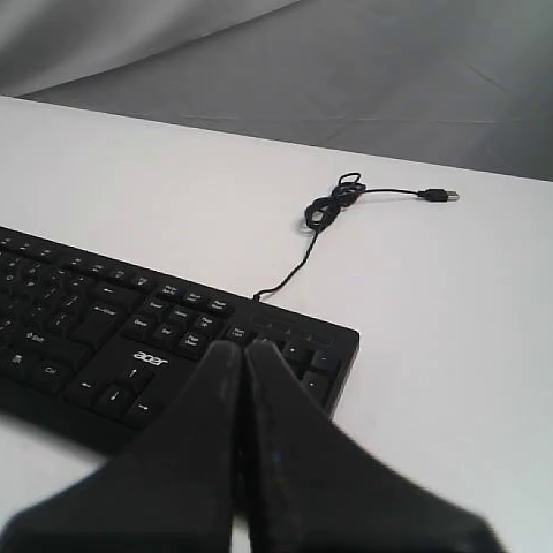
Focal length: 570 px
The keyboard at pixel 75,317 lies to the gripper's left.
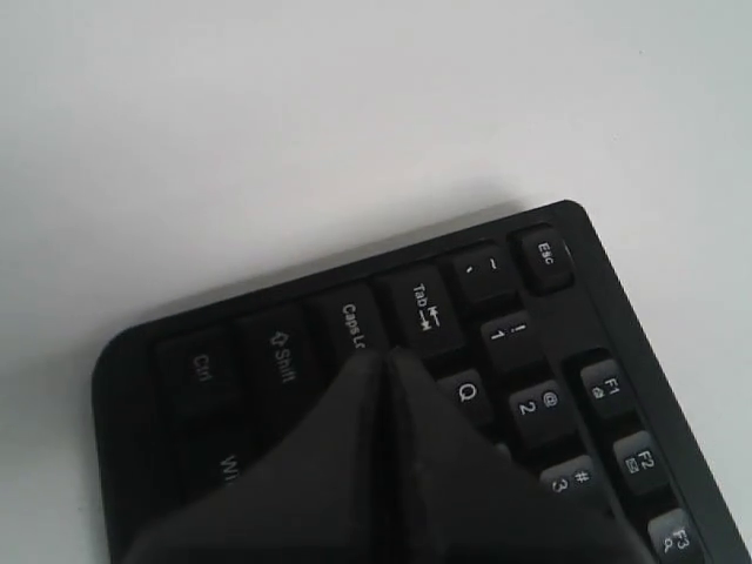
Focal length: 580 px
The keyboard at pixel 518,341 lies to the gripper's right.
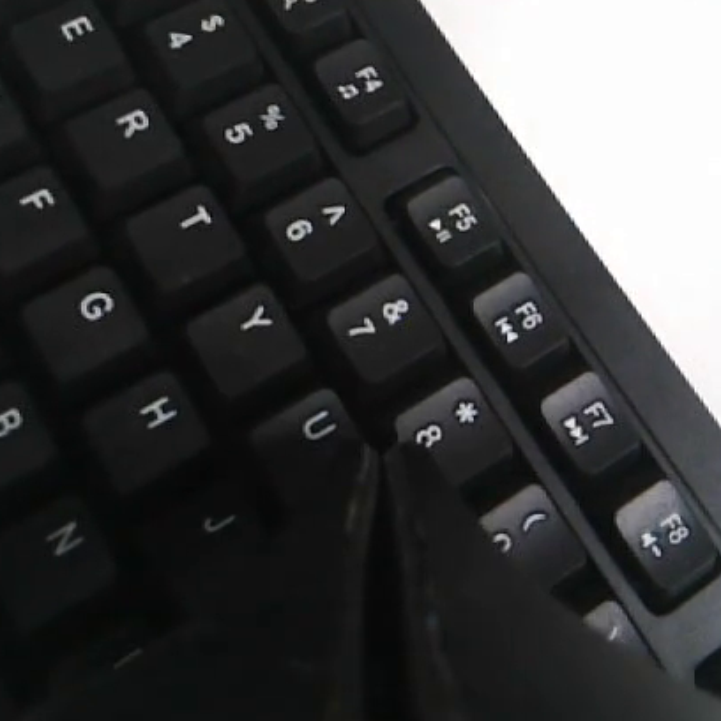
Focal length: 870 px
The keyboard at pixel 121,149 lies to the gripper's left.
